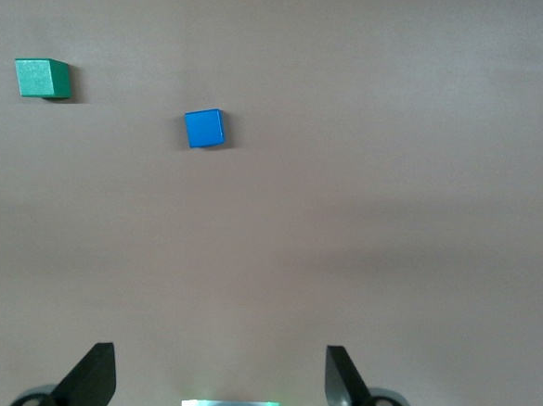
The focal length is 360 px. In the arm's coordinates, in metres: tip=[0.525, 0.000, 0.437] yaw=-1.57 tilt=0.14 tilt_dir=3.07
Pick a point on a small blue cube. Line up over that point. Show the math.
Small blue cube: pixel (203, 123)
Spot straight below the gripper: (241, 190)
Gap right in the picture ≈ -0.050 m
Gap up in the picture ≈ 0.105 m
Picture right, in the arm's axes = (cos(yaw), sin(yaw)) = (cos(-1.57), sin(-1.57)) = (0.001, -1.000)
Picture up, in the arm's axes = (-sin(yaw), cos(yaw)) = (1.000, 0.001)
Move = gap right · picture right + gap up · picture up = -0.050 · (0.001, -1.000) + 0.105 · (1.000, 0.001) = (0.105, 0.050) m
Target = tip + move = (0.525, 0.000) + (0.105, 0.050) = (0.630, 0.050) m
Distance to move = √(0.105² + 0.050²) = 0.116 m
Lined up to begin with (within 0.02 m)? 0.116 ≥ 0.02, so no
